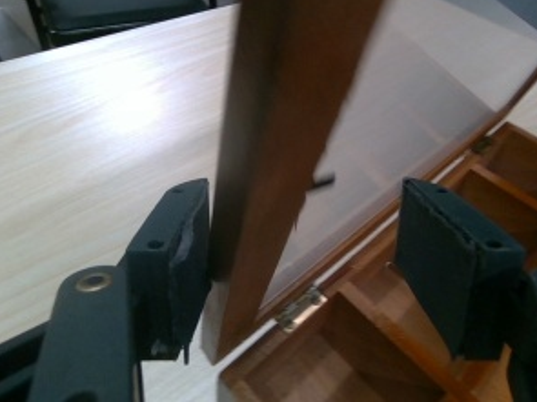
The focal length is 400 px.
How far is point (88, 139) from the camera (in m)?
0.298
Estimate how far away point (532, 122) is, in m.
0.374
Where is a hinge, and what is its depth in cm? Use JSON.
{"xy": [301, 308], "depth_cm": 16.5}
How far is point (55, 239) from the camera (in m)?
0.237
